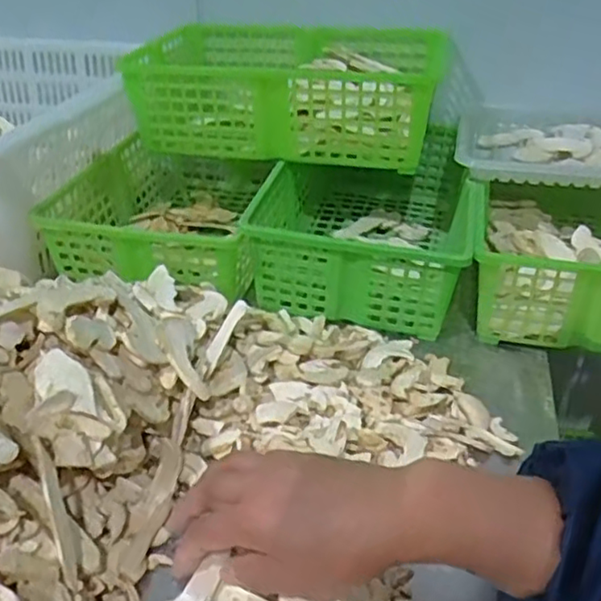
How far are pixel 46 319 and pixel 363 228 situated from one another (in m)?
0.437

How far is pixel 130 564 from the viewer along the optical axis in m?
0.411

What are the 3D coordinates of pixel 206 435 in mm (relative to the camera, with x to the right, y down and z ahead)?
(-77, 110, 525)

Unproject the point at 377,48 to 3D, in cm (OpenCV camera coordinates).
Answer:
(10.1, -33.2, 84.7)

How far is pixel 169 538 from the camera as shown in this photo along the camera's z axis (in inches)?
17.38

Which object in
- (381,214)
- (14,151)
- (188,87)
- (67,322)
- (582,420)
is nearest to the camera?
(67,322)

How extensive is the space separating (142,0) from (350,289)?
62.9 centimetres

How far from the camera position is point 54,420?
0.409 metres

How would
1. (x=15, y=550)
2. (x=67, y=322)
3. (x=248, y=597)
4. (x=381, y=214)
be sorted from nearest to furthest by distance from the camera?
(x=15, y=550) < (x=248, y=597) < (x=67, y=322) < (x=381, y=214)

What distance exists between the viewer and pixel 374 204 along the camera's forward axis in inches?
35.05

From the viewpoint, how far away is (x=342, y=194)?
89.6 centimetres

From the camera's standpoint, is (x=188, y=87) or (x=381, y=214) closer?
(x=188, y=87)

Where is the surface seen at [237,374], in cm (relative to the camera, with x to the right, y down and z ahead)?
(-5.5, 6.4, 55.7)

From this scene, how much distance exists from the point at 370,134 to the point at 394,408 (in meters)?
0.309

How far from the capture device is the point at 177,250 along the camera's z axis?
61.2 cm

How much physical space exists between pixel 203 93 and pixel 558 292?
0.417 meters

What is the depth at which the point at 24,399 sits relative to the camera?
0.425 metres

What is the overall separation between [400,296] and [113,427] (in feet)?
0.989

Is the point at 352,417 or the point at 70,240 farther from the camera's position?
the point at 70,240

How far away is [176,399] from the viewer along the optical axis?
524 millimetres

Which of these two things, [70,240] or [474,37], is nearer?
[70,240]

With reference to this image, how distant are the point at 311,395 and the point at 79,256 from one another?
0.295 metres

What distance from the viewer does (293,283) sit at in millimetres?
631
